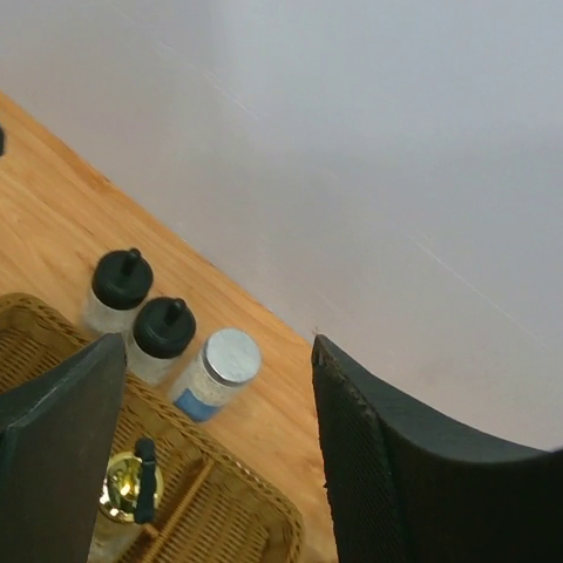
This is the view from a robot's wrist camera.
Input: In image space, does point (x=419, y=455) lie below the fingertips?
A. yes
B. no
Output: A. yes
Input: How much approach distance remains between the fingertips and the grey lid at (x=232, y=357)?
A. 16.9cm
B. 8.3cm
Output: A. 16.9cm
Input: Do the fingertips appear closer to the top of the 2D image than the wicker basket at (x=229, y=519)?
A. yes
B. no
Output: A. yes
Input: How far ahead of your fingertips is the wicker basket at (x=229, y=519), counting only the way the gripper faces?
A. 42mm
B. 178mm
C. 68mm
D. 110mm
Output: C. 68mm
